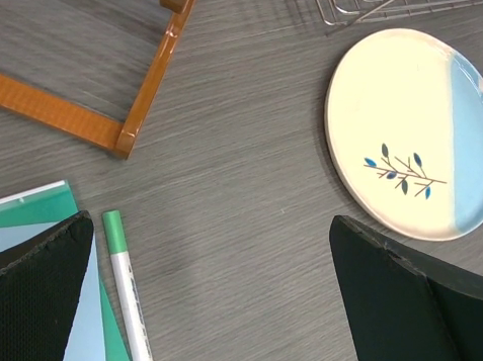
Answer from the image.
1. Suppose a toy car drives from the plate at column 417, row 130 straight to the photo's left side. Does it have to cross the middle of the photo?
yes
2. Which side of the plate at column 417, row 130 do I nudge, left or right, so it ends up closer to the middle of the image?
right
